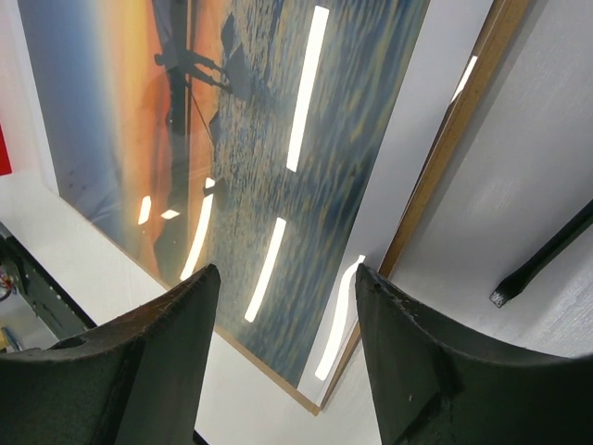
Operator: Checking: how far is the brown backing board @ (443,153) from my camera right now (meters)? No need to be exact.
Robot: Around 0.12 m.
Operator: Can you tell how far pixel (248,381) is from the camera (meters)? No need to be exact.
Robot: Around 0.26 m.
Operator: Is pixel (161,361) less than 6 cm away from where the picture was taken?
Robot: No.
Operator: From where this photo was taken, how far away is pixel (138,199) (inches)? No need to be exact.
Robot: Around 10 in.
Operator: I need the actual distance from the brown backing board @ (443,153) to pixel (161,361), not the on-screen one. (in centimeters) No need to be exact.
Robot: Around 11 cm.
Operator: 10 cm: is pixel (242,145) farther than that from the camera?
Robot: Yes.
